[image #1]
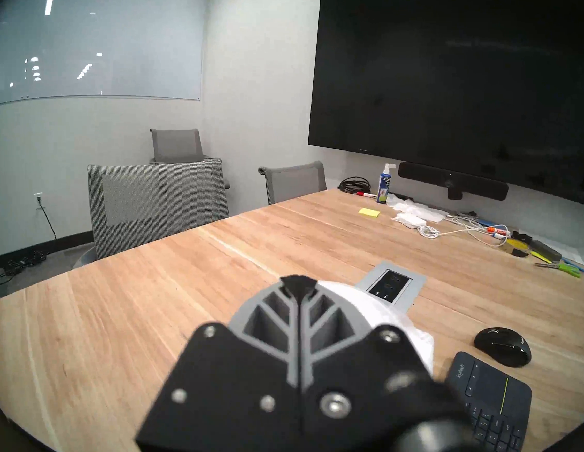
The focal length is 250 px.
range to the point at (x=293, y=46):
1.5 metres
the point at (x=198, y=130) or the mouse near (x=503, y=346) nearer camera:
The mouse near (x=503, y=346)
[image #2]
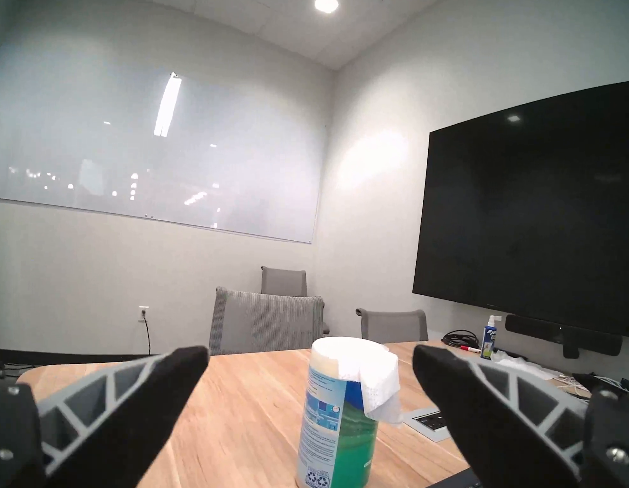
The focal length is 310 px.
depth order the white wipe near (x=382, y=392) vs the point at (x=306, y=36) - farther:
The point at (x=306, y=36)
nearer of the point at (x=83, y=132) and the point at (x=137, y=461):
The point at (x=137, y=461)
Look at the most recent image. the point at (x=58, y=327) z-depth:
2.0 metres
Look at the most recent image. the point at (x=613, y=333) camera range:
0.9 metres
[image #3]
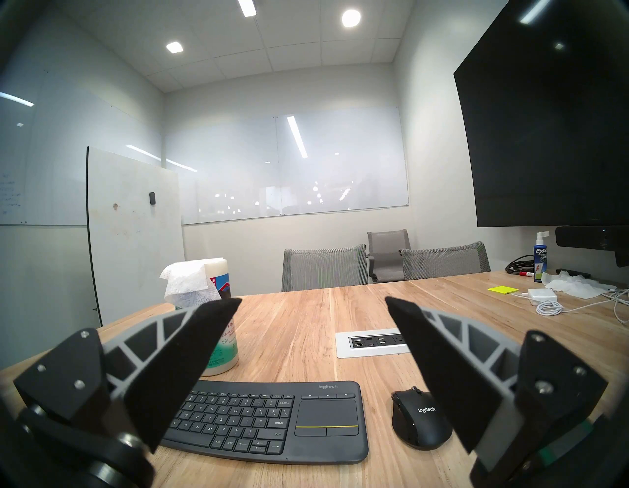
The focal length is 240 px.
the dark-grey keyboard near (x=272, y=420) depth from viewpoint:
0.3 metres
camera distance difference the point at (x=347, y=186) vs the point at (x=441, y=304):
2.1 metres
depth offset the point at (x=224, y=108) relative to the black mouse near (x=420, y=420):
2.6 metres
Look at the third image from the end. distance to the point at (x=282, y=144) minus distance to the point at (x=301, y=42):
0.3 metres
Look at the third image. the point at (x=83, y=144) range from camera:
1.7 metres
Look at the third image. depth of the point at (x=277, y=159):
2.8 metres
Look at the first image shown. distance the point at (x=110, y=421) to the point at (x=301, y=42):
1.9 metres
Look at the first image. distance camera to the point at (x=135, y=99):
1.9 metres
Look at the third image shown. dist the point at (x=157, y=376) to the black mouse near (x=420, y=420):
0.3 metres
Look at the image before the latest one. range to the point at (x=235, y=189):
2.7 metres
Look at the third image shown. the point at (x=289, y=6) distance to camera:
1.8 metres
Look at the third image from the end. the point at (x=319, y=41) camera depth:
1.2 metres
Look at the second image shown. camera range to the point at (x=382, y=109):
2.4 metres
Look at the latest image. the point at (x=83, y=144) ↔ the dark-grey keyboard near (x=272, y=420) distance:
2.6 metres
